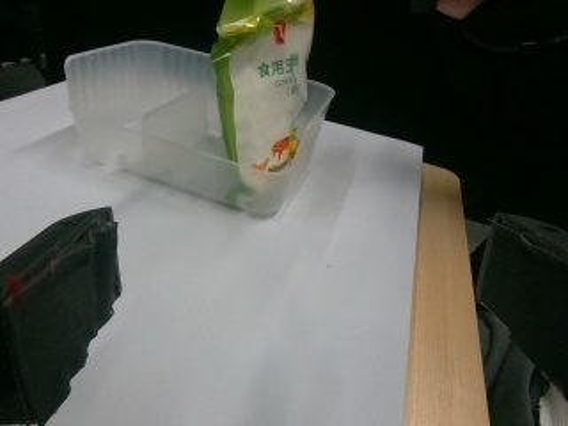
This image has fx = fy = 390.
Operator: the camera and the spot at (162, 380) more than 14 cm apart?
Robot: Yes
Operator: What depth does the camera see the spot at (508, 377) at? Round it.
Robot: 31 cm
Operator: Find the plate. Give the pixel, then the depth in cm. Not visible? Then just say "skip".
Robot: skip
